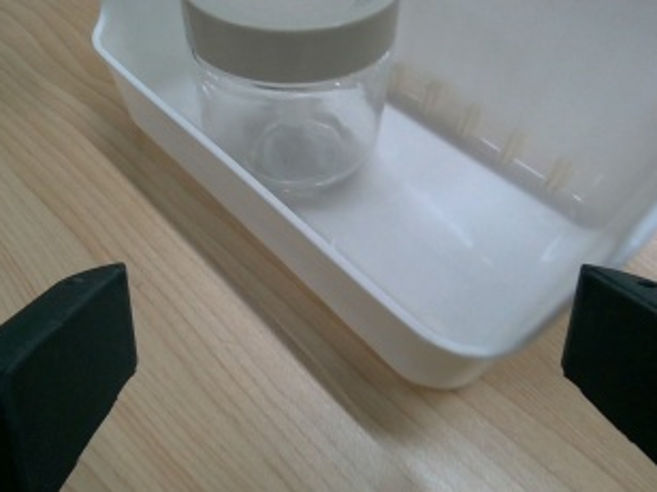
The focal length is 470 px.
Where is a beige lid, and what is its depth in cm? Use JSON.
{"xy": [282, 41], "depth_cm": 14.1}
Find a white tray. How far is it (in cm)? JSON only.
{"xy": [568, 105], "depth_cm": 19.7}
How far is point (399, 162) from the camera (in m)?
0.233
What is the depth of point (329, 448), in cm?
15.6
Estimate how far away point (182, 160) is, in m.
0.209
